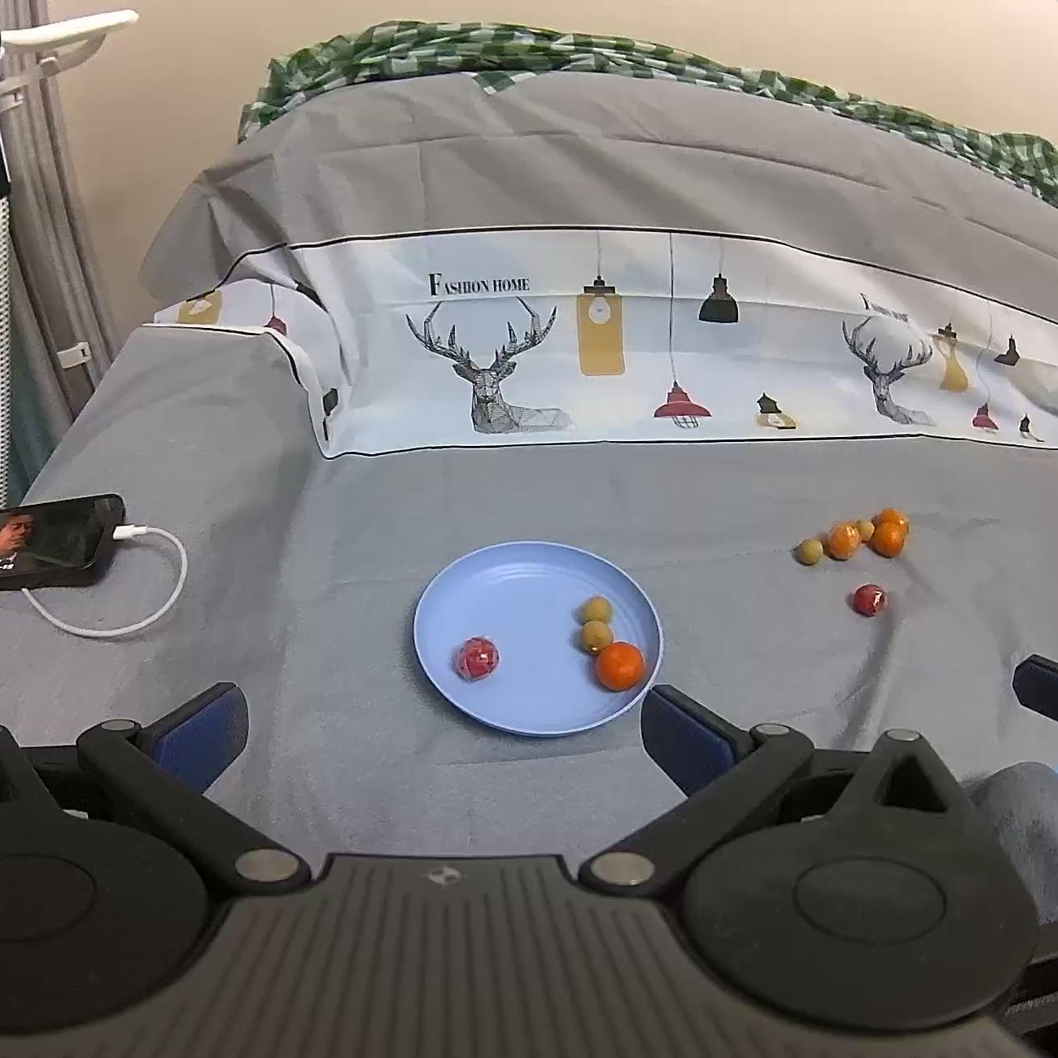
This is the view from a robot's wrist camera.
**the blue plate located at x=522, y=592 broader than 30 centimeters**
No

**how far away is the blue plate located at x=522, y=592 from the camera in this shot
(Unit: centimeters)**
53.6 centimeters

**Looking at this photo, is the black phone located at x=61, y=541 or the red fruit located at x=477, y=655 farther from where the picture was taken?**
The red fruit

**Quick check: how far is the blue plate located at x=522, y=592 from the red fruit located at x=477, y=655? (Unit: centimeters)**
9.5 centimeters

